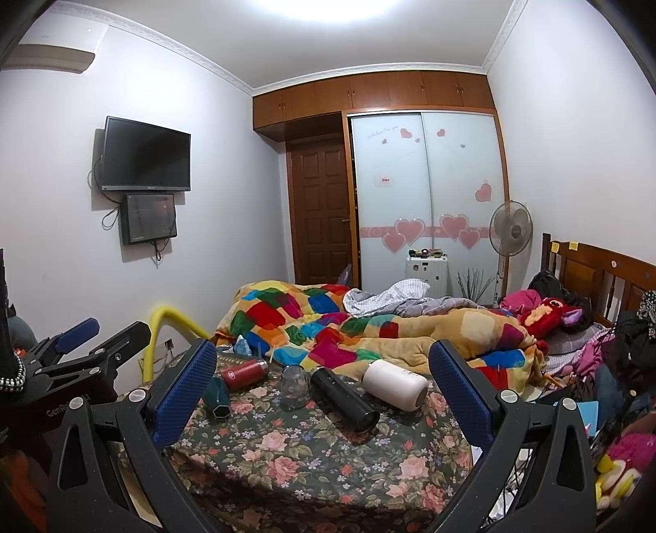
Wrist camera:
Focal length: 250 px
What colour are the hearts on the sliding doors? The hearts are pink.
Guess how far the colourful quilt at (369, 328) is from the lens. about 101.0 cm
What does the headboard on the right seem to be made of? It seems to be made of wood.
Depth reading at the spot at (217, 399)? about 48.0 cm
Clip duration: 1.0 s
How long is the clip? 1.0 s
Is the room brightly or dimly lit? The room is brightly lit, with a strong light on the ceiling.
